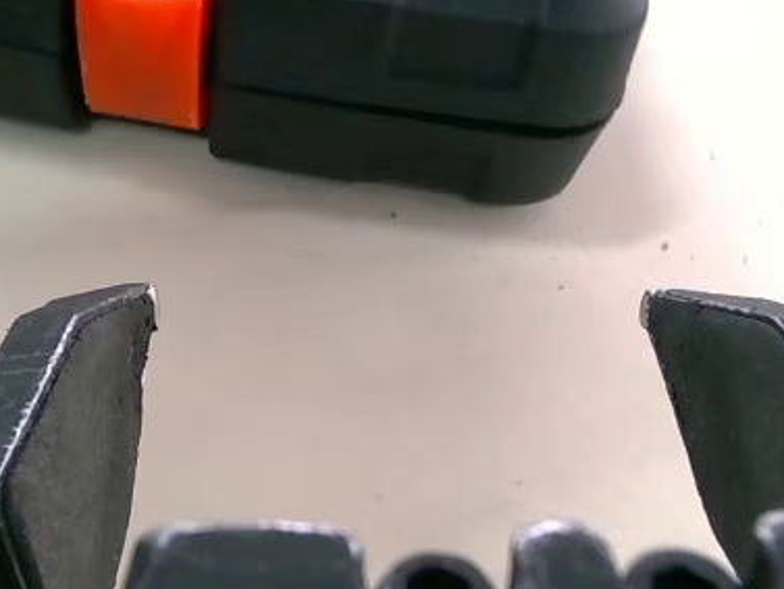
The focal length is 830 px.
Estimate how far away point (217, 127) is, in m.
0.201
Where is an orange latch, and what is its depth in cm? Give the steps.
Location: (138, 34)
Edges: (77, 40), (203, 46)
Apparent size = sqrt((203 - 77)**2 + (46 - 40)**2) = 126 px
True size ~ 2.9 cm
Depth = focal length * true size / apparent size = 830 * 2.9 / 126 = 19.1 cm
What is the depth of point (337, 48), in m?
0.183
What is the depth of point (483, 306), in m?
0.192
